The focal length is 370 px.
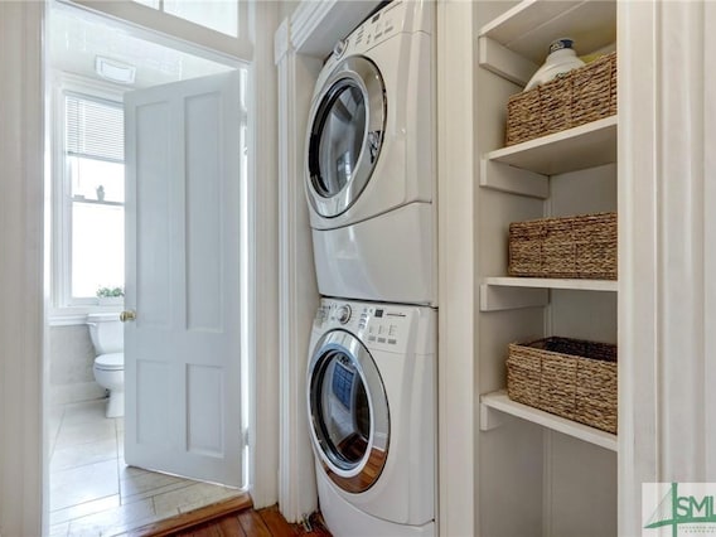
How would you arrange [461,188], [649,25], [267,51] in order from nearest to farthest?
1. [649,25]
2. [461,188]
3. [267,51]

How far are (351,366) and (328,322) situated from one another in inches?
8.1

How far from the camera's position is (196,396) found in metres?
1.87

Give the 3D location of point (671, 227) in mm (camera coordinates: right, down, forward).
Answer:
(401, -52, 463)

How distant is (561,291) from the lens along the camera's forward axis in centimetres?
115

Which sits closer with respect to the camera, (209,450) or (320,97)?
(320,97)

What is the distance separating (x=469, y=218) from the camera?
38.1 inches

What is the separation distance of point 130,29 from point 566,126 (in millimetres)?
1688

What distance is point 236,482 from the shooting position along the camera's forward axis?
1.81m

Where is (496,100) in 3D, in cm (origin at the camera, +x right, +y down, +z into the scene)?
(38, -47, 101)

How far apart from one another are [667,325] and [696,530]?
0.92ft

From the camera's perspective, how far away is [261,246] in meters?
1.69

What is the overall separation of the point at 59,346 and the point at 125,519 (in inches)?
77.5

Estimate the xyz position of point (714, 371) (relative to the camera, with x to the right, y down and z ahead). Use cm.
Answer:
(42, 12, 43)

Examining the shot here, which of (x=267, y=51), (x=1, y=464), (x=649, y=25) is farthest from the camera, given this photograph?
(x=267, y=51)

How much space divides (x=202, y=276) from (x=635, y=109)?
180 cm

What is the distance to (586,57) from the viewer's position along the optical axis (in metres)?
1.06

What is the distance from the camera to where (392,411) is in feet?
3.58

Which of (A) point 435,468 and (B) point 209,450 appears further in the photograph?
(B) point 209,450

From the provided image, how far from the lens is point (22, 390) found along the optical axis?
1.32 meters

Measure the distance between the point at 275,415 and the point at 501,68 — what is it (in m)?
1.62

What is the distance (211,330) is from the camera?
1840 mm

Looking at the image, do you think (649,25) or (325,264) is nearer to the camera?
(649,25)
